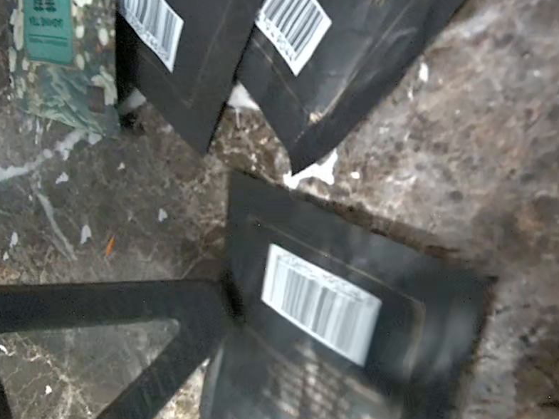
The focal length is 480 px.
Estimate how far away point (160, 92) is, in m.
0.151
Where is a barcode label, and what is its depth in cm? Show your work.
Position in the image: (312, 298)
Edge pixels: (265, 273), (372, 333)
Apparent size = sqrt((372 - 265)**2 + (333 - 273)**2) = 123 px
Actual size ~ 3.4 cm
Distance = focal length * actual size / apparent size = 480 * 3.4 / 123 = 13.3 cm
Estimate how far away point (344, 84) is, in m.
0.117
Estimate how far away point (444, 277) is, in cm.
11.0
